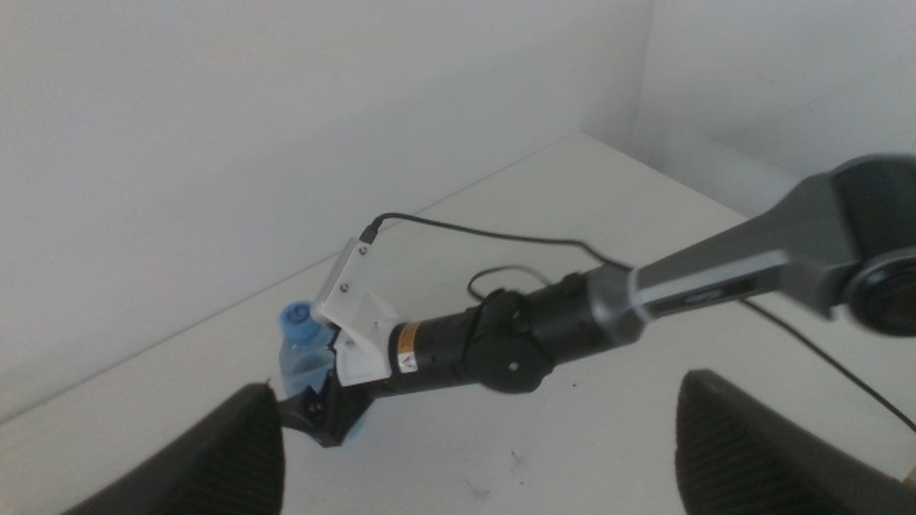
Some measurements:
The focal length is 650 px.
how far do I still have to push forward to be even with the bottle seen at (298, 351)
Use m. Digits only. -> 0.35
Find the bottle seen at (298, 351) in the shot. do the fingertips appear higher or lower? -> lower
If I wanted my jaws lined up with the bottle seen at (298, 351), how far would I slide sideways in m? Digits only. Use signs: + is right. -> -0.13
